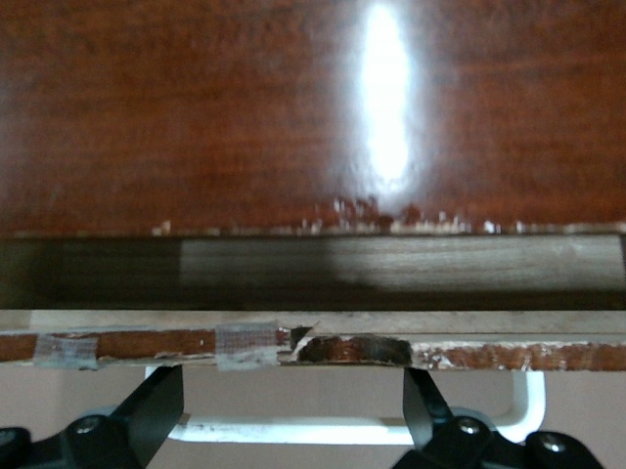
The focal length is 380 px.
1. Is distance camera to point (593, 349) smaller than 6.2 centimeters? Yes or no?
No
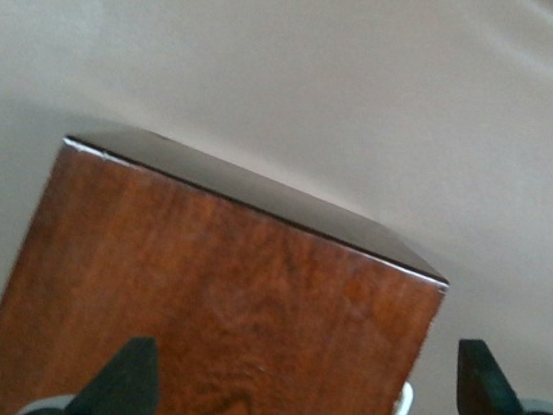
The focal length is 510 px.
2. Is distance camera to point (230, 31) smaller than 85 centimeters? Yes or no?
Yes
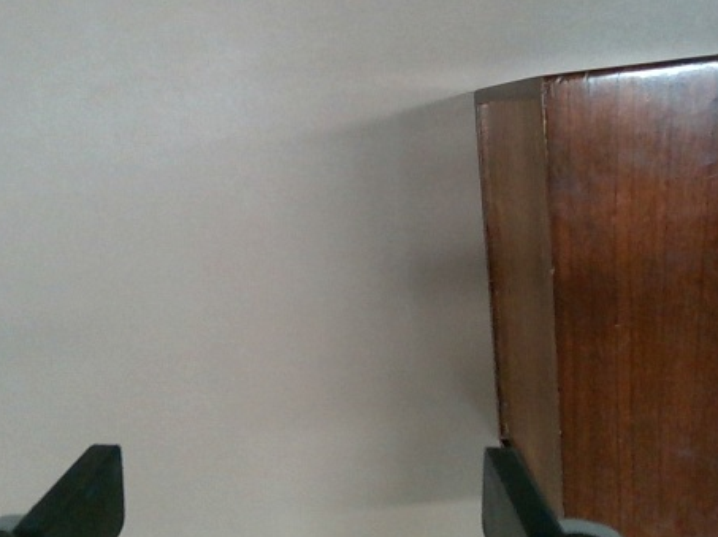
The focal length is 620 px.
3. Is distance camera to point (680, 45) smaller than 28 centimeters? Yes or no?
No
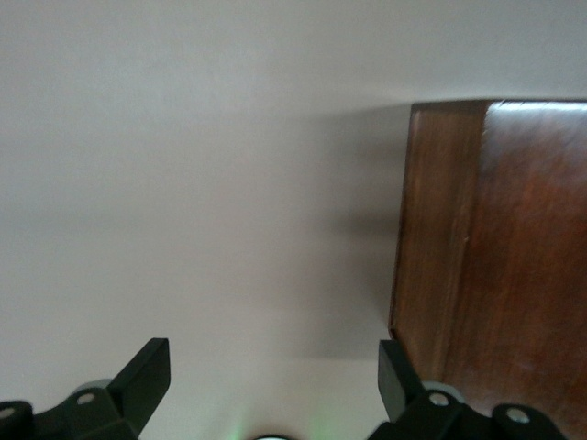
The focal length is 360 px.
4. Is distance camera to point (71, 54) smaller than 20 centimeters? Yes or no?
No
